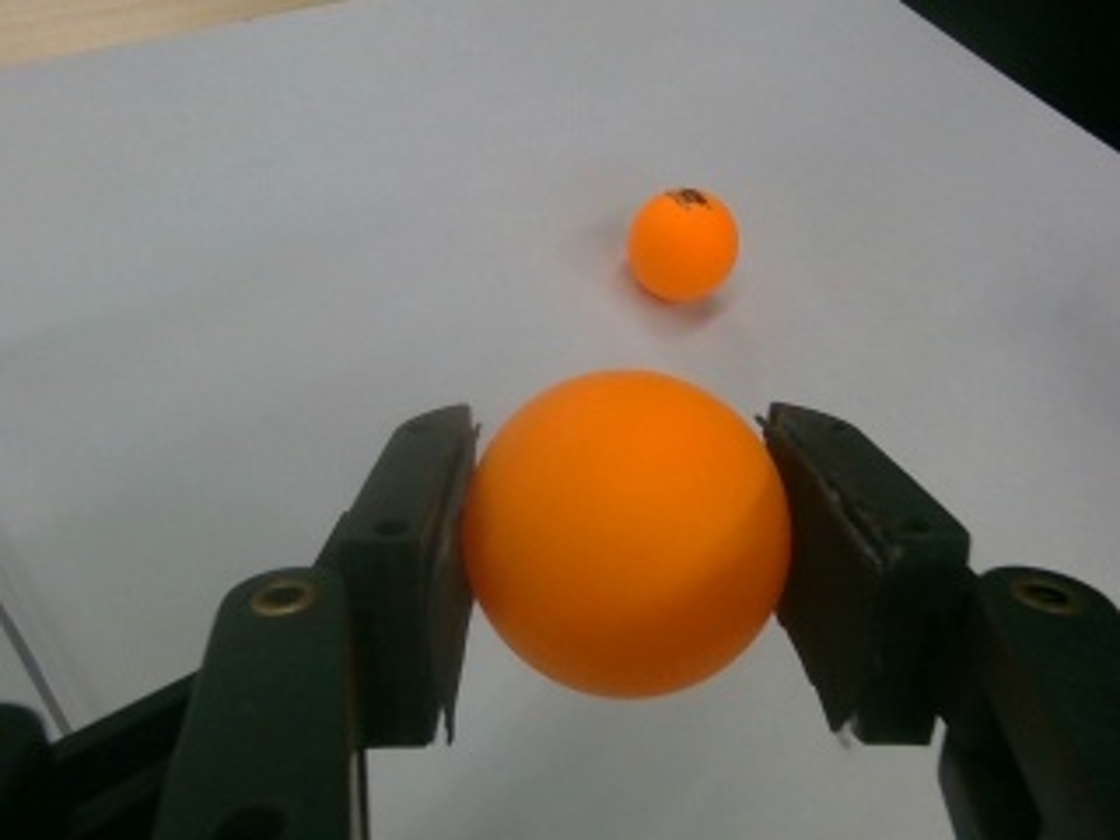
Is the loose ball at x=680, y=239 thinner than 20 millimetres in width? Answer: no
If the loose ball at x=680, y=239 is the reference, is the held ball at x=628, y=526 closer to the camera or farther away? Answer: closer
